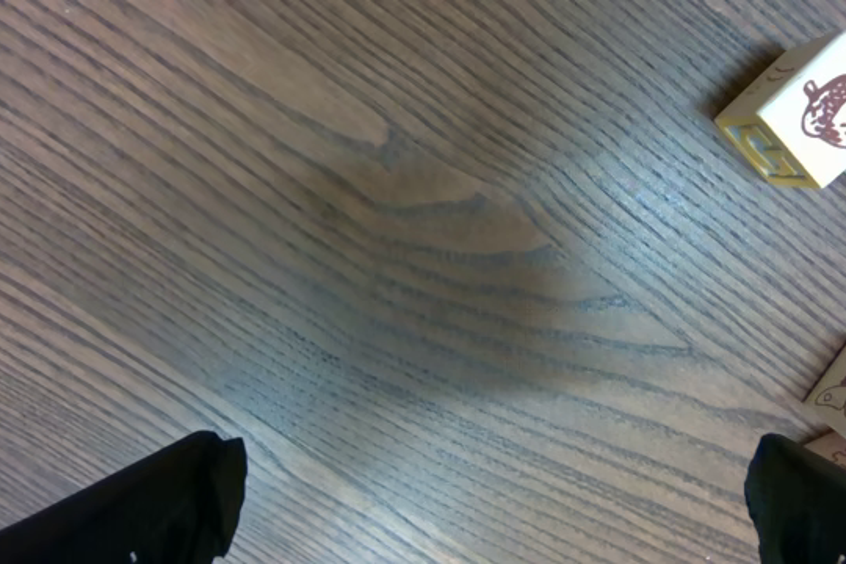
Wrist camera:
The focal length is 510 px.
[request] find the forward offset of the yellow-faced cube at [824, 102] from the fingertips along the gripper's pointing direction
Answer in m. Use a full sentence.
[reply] Counting only the direction the gripper points, the yellow-faced cube at [824, 102] is ahead of the jaw tips by 0.075 metres.
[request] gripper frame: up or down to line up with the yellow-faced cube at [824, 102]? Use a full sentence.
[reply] For pointing at the yellow-faced cube at [824, 102], the required vertical shift in the tool frame is up.
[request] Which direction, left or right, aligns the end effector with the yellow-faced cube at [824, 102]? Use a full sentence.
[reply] The yellow-faced cube at [824, 102] is positioned to the gripper's right.
